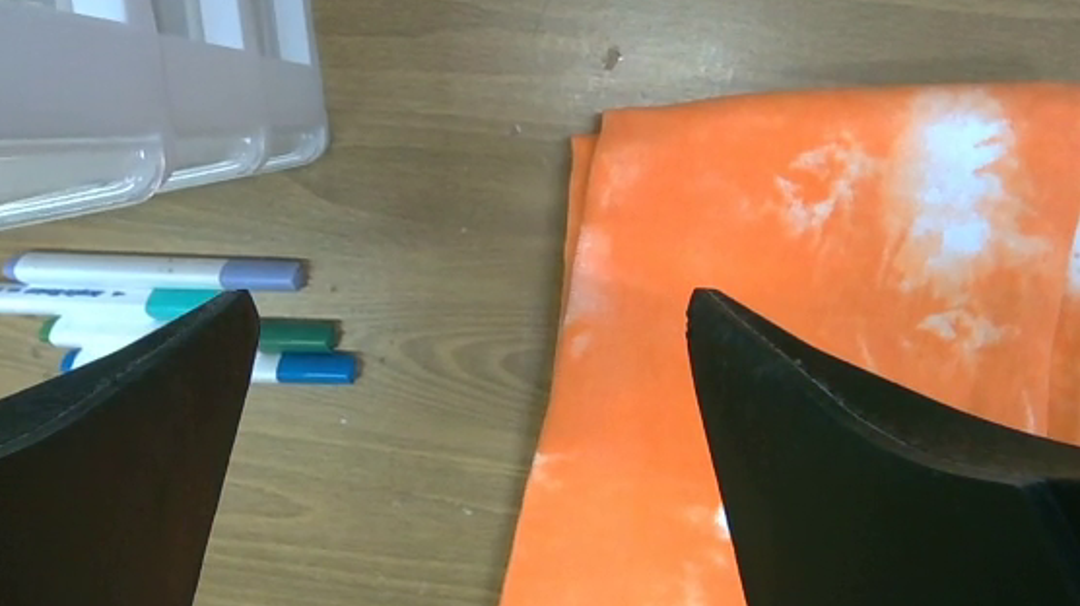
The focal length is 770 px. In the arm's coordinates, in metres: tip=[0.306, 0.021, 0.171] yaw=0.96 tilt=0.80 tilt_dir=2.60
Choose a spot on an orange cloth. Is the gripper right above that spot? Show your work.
Orange cloth: at (896, 222)
Where the gripper would land: (509, 226)
Gap right in the image ≈ 0.135 m
Gap up in the image ≈ 0.006 m
Image right, in the arm's axes = (cos(yaw), sin(yaw)) = (cos(0.96), sin(0.96)) = (0.574, 0.819)
Image up, in the arm's axes = (-sin(yaw), cos(yaw)) = (-0.819, 0.574)
Move = gap right × image right + gap up × image up = 0.135 × (0.574, 0.819) + 0.006 × (-0.819, 0.574) = (0.073, 0.114) m
Goal = tip + move = (0.306, 0.021) + (0.073, 0.114) = (0.379, 0.135) m
Distance to move = √(0.073² + 0.114²) = 0.135 m
Lined up (within 0.02 m)? 0.135 ≥ 0.02, so no
